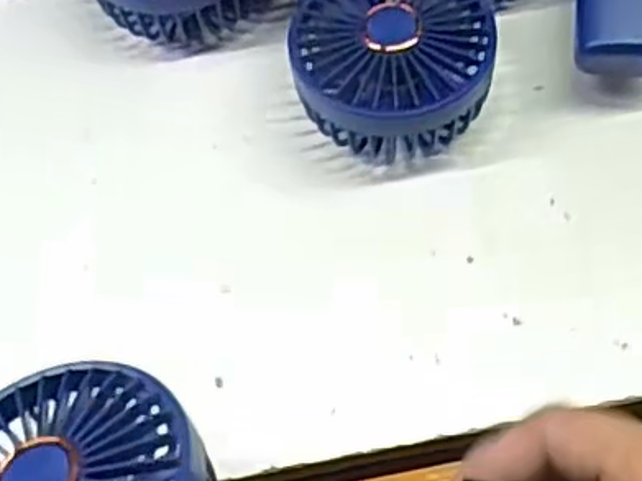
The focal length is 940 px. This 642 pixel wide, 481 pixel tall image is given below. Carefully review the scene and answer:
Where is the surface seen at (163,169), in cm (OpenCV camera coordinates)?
(-7.1, -3.1, 42.5)

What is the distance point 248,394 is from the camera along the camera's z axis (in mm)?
376

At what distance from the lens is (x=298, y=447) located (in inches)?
14.34

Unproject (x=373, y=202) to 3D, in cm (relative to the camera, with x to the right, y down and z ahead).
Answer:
(2.3, -1.6, 41.2)

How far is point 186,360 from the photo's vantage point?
15.07 inches

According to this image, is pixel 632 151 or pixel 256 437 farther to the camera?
pixel 632 151

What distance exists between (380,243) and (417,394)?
0.228ft

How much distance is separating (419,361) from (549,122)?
0.13m

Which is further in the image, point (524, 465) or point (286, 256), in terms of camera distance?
point (286, 256)

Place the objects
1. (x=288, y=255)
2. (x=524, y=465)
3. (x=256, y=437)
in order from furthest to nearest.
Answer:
1. (x=288, y=255)
2. (x=256, y=437)
3. (x=524, y=465)

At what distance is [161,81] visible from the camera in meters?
0.45

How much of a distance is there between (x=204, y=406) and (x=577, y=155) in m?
0.20

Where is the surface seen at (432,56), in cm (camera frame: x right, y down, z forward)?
(4.6, -7.6, 39.3)

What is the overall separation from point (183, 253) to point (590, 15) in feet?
0.67

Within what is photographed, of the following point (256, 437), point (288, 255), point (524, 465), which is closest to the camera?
point (524, 465)

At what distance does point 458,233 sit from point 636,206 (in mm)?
79

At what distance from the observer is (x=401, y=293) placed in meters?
0.39

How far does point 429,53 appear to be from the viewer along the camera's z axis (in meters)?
0.39

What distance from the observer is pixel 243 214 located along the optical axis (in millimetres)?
413

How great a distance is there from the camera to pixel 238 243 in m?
0.41

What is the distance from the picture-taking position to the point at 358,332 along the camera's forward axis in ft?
1.27

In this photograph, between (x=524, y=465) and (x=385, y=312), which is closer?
(x=524, y=465)

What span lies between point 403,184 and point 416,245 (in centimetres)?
3.1
